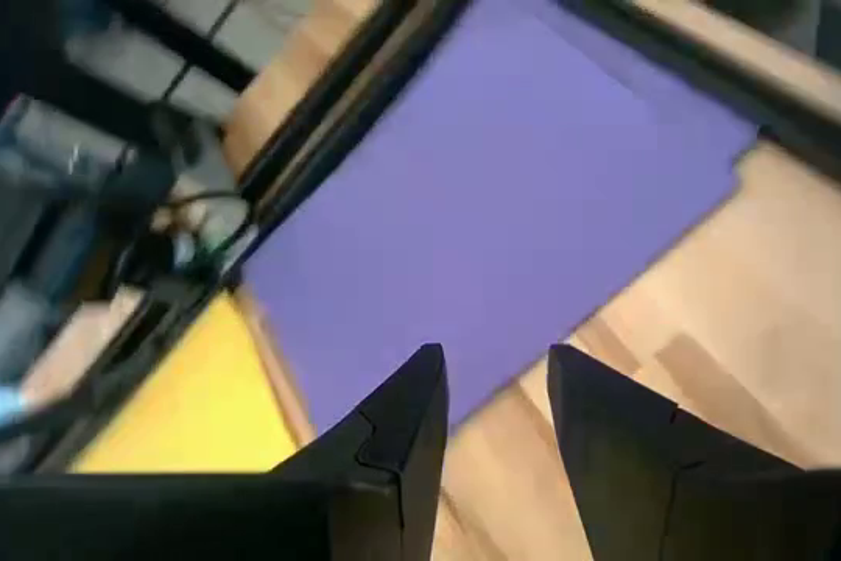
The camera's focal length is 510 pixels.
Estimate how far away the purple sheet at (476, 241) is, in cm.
33.0
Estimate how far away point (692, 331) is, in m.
0.25
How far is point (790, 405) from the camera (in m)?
0.22
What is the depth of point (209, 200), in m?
0.43
